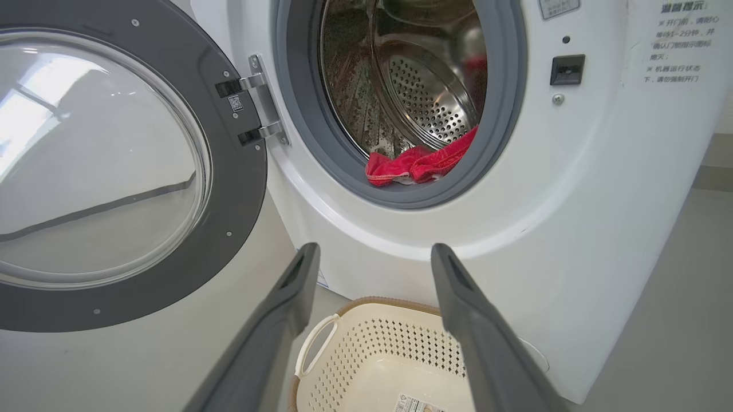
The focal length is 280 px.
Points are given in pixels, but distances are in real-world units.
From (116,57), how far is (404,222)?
0.422 meters

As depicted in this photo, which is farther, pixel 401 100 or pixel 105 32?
pixel 401 100

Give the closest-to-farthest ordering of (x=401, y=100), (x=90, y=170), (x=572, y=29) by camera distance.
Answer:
(x=572, y=29) < (x=90, y=170) < (x=401, y=100)

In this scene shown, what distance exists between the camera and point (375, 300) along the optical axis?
1.639 ft

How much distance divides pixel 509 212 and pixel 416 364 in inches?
13.90

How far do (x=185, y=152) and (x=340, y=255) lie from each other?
0.315 metres

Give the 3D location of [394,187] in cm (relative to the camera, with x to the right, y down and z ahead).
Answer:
(4.5, -6.7, 44.2)

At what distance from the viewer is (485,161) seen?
0.302 m

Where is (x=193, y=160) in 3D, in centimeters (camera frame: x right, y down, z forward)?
(-25.3, -10.2, 40.7)

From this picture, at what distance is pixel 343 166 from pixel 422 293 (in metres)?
0.251

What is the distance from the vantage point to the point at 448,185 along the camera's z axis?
0.347m

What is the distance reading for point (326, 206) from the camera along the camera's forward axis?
52.9 cm

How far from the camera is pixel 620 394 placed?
0.423 m

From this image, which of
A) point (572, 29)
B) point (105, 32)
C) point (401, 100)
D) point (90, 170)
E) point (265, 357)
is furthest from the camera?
point (401, 100)

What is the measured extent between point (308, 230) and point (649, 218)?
51.2 centimetres

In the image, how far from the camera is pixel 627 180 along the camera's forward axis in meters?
0.221

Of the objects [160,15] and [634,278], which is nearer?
[634,278]

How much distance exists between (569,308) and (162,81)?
1.891ft

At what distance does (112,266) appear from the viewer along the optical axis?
390mm

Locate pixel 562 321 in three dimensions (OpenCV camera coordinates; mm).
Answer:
(240, 113, 338)

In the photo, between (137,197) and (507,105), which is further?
(137,197)

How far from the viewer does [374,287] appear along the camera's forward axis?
22.06 inches

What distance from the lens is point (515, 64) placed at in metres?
0.238
